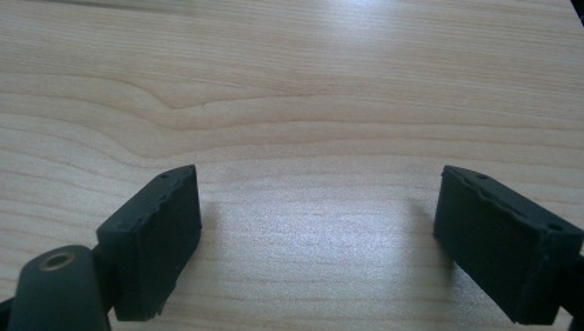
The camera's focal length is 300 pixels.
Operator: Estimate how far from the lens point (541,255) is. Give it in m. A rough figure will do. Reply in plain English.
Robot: From the viewpoint of this photo, point (541,255) is 0.06 m away.
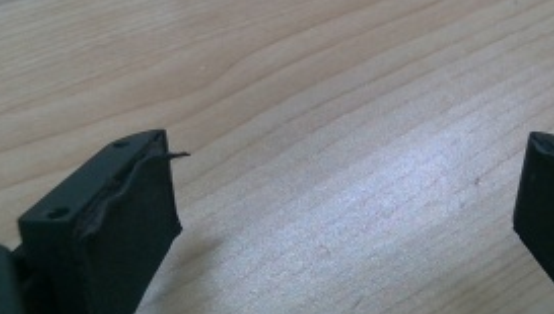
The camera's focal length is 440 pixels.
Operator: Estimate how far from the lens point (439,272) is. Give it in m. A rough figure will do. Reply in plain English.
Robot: From the viewpoint of this photo, point (439,272) is 0.11 m away.
